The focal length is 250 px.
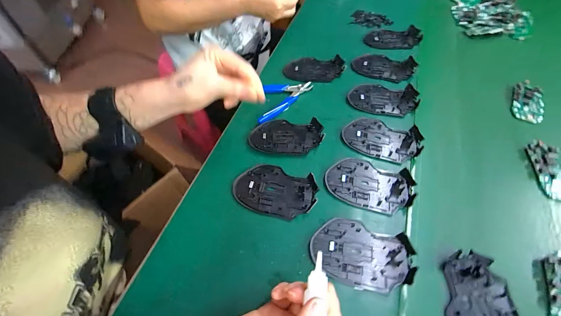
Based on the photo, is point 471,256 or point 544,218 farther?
point 544,218

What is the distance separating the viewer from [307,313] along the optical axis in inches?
7.74

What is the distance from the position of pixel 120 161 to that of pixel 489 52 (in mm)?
1216

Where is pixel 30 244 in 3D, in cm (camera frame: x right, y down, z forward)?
(-17.6, 6.1, 17.8)

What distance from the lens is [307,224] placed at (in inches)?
12.88

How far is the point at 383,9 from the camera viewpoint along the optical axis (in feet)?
2.039

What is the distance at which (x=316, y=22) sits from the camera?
26.86 inches

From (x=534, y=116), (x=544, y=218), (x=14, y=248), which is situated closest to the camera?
(x=14, y=248)

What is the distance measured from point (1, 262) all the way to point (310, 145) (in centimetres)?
33.4

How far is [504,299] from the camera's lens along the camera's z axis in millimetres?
279

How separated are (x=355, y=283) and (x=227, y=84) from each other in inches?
10.82

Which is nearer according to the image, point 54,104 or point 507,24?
point 54,104

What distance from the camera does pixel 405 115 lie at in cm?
42.4

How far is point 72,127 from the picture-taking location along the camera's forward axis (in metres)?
0.330

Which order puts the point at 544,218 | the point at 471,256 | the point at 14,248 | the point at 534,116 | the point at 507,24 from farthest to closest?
the point at 507,24 → the point at 534,116 → the point at 544,218 → the point at 471,256 → the point at 14,248

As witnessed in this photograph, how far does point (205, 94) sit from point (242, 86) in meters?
0.049

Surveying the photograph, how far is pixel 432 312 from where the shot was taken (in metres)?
0.279

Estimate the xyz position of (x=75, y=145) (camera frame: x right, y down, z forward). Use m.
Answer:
(-0.276, -0.017, 0.341)

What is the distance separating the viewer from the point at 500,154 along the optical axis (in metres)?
0.395

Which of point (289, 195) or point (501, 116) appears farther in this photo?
point (501, 116)

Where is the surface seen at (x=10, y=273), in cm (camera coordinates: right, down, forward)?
(-18.0, 7.7, 16.8)

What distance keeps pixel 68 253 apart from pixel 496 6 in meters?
0.929

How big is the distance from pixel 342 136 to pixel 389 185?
10.4 centimetres
